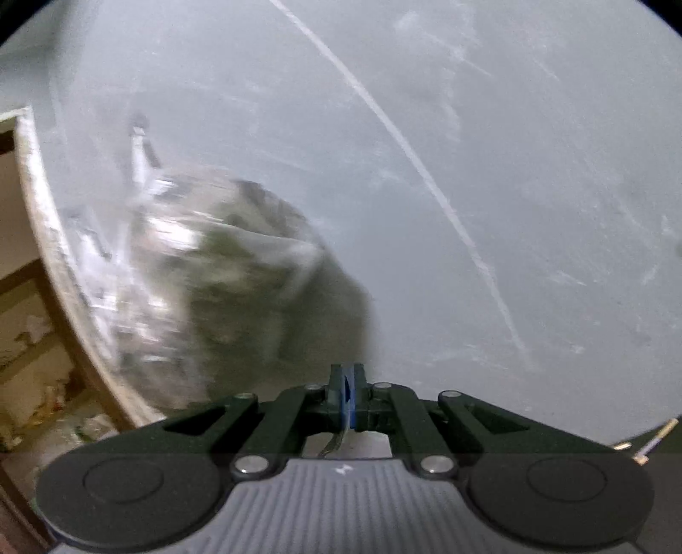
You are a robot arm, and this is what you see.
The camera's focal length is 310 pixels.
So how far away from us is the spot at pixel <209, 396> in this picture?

27 cm

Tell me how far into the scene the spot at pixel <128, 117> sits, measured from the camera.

35 cm

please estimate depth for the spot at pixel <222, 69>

26 cm

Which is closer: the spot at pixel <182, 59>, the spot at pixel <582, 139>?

the spot at pixel <582, 139>

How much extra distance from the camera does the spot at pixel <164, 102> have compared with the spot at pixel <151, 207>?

8 cm

